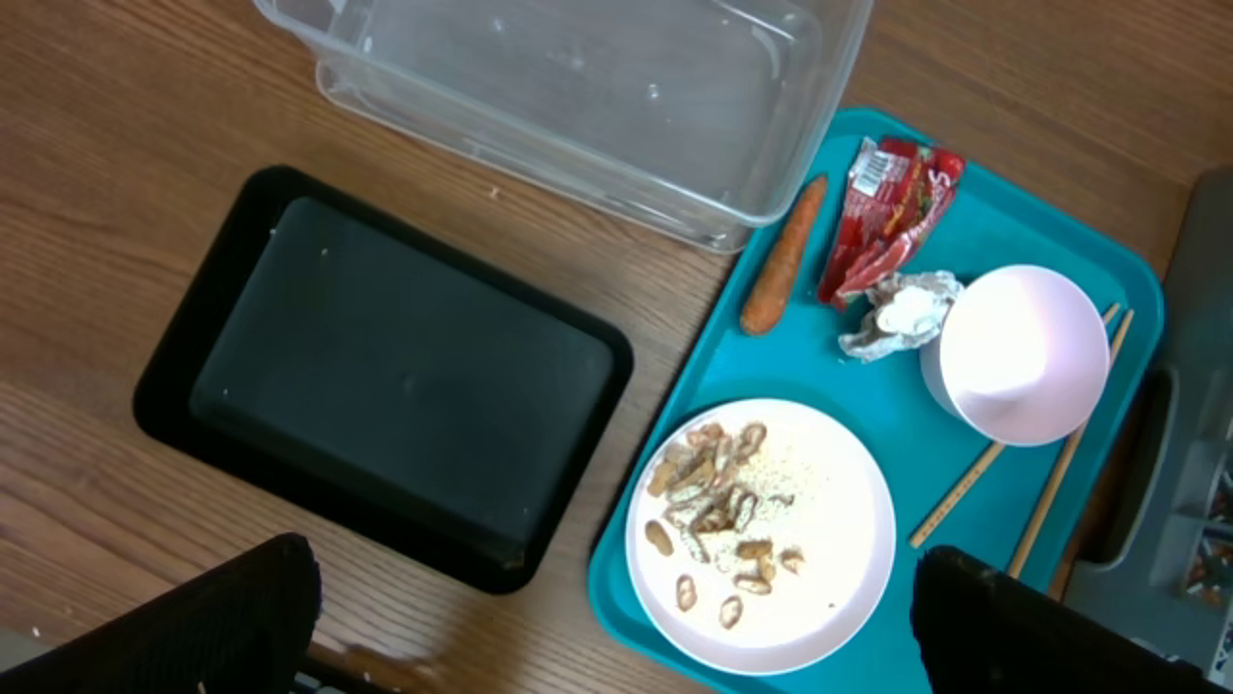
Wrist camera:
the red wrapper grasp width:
5.7 cm.
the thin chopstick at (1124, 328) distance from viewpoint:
46.4 cm.
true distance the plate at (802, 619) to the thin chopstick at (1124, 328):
32.4 cm.
